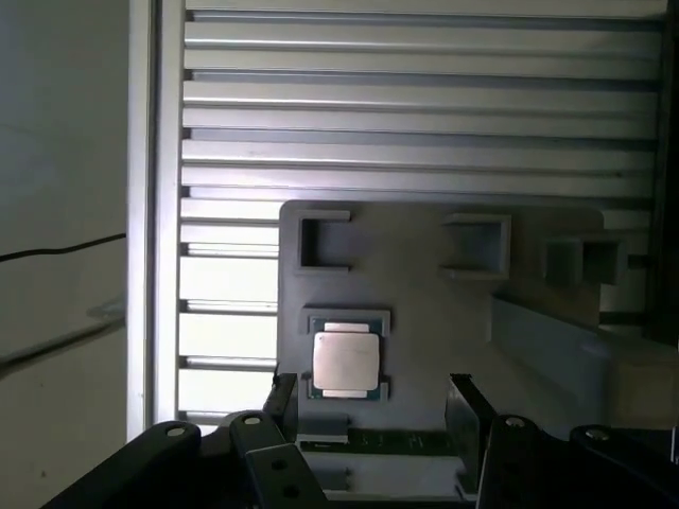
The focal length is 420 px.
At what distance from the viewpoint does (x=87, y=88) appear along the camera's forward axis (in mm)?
1122

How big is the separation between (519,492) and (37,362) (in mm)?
1405

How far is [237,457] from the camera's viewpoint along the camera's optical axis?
0.098 m

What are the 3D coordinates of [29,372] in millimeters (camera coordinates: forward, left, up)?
(1153, 866, -315)

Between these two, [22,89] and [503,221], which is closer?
[503,221]

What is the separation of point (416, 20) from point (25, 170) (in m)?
1.257

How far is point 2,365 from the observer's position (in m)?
1.149

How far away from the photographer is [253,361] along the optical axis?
0.293 m

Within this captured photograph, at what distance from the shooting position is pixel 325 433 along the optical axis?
26.5 centimetres

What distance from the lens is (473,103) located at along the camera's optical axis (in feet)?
0.925

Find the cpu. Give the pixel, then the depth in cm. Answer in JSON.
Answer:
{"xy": [345, 362], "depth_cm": 26.9}

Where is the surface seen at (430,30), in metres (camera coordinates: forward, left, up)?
(0.281, -0.060, 0.155)

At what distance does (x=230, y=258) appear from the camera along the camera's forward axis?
29.0 centimetres

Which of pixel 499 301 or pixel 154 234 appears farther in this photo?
pixel 154 234

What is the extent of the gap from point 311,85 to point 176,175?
0.364 ft

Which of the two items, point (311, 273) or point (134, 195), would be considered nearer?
point (311, 273)

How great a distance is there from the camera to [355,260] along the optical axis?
0.280m

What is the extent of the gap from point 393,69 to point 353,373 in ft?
0.670
